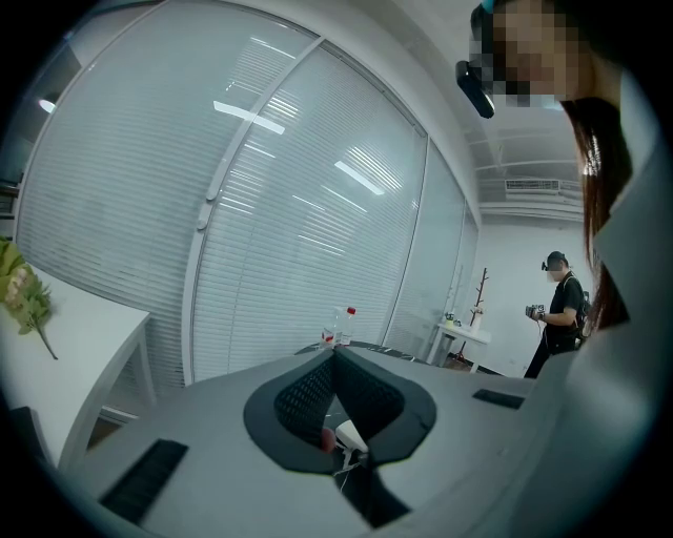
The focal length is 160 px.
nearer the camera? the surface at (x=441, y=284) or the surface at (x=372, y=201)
the surface at (x=372, y=201)
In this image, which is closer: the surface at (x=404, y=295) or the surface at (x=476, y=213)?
the surface at (x=404, y=295)
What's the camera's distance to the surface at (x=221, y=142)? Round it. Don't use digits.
thirty-seven centimetres
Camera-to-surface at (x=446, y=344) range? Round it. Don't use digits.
one hundred eighty-six centimetres
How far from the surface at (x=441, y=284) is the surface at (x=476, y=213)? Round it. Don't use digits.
one hundred sixty-one centimetres
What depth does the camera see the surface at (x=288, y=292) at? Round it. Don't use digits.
sixty-three centimetres
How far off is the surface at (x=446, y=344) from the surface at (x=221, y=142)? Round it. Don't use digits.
two hundred eighty-six centimetres
